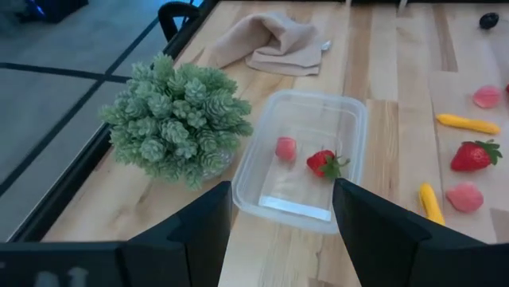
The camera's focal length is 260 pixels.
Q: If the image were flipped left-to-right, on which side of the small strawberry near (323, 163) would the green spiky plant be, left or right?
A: Right
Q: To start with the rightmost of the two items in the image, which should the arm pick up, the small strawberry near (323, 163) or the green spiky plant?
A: The small strawberry
